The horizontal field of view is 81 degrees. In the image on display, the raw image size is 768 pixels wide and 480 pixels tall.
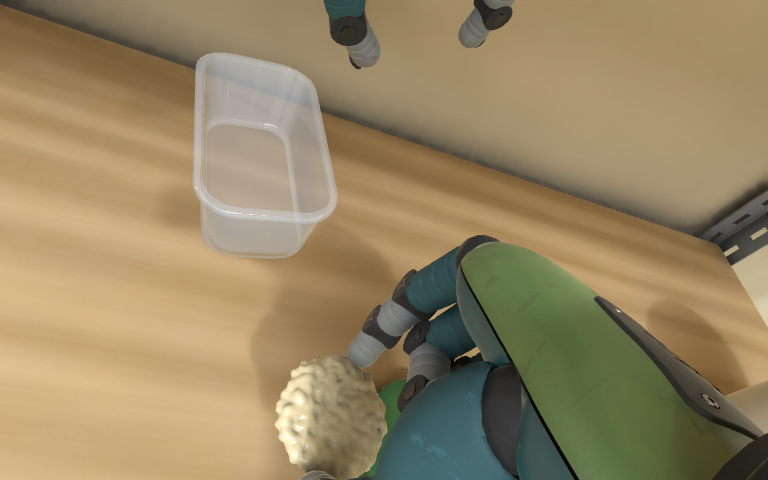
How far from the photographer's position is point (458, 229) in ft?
1.389

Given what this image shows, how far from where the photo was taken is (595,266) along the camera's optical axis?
0.471 meters

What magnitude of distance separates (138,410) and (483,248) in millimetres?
209

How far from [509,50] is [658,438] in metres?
0.415

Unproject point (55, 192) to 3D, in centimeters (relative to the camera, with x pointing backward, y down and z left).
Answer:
(-29.3, -3.1, 21.3)

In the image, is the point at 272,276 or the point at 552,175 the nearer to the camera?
the point at 272,276

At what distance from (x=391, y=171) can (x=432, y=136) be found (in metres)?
0.090

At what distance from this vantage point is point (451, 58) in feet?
1.403

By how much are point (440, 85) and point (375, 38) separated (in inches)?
9.72

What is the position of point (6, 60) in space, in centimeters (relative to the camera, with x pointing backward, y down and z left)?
(-34.1, -13.5, 28.5)

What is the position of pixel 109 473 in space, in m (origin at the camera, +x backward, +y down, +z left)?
(-0.218, 0.112, 0.132)

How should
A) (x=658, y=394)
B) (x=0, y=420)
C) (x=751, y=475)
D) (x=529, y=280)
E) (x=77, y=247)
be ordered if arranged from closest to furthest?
(x=751, y=475)
(x=658, y=394)
(x=529, y=280)
(x=0, y=420)
(x=77, y=247)

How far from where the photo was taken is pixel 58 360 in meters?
0.238

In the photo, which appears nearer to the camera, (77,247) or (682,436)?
(682,436)

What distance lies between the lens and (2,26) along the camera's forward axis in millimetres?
360

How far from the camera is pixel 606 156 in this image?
51.8cm

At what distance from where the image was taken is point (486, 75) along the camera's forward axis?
0.441 m

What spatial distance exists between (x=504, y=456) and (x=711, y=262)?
2.035ft

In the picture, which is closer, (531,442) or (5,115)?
(531,442)

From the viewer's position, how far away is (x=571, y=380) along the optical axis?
8.2cm

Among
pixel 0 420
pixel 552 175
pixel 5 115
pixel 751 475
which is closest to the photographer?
pixel 751 475

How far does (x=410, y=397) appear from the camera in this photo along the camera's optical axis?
0.154m
